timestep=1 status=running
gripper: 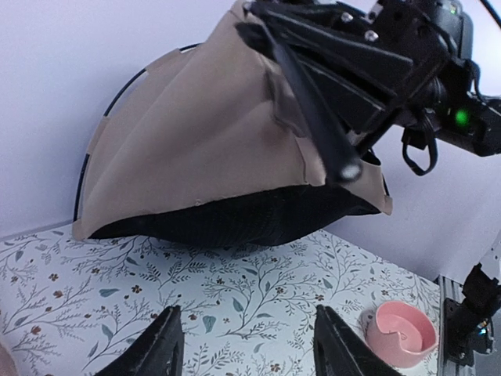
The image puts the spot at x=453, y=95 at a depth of 18.0cm.
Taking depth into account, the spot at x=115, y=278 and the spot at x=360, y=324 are 41.7cm apart.
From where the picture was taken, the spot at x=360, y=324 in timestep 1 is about 39.0cm away.
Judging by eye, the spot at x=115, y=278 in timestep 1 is 37.7cm from the camera.
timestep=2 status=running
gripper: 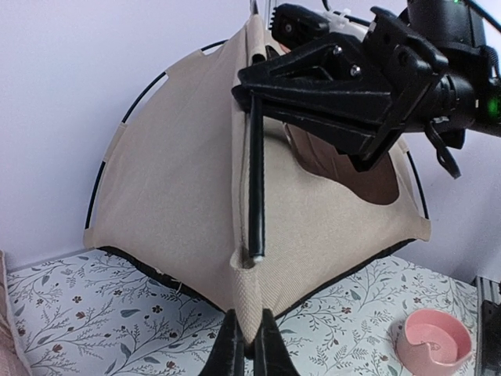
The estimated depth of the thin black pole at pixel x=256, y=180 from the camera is 10.1cm.
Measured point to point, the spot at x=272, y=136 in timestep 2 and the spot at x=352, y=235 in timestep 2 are 8.2cm apart.
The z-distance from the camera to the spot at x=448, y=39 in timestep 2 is 14.1cm.
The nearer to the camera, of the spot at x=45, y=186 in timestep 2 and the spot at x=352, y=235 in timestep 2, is the spot at x=352, y=235 in timestep 2.
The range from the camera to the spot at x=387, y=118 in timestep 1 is 14.1cm.
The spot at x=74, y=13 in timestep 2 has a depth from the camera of 36.6cm.
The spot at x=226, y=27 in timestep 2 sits 64.5cm from the camera.
